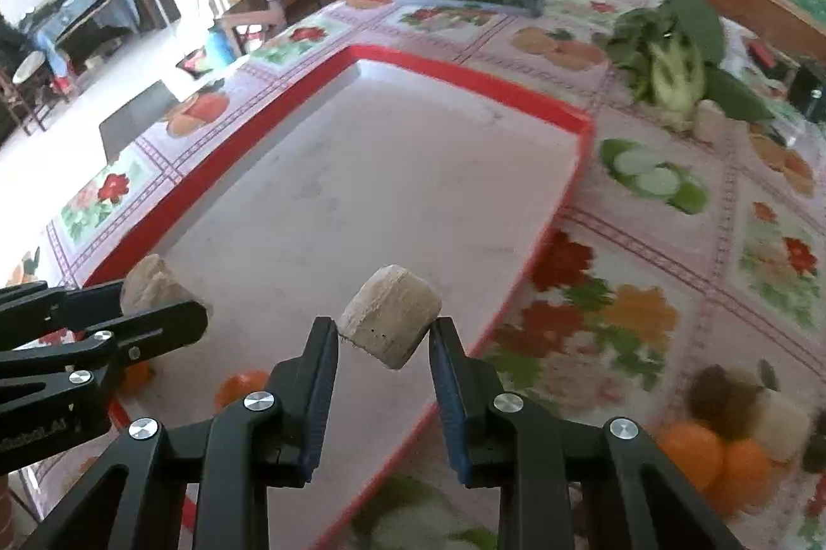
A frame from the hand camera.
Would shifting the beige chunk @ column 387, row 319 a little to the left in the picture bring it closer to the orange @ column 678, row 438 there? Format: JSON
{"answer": "no"}
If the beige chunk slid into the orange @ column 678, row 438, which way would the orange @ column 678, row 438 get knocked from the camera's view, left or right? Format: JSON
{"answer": "right"}
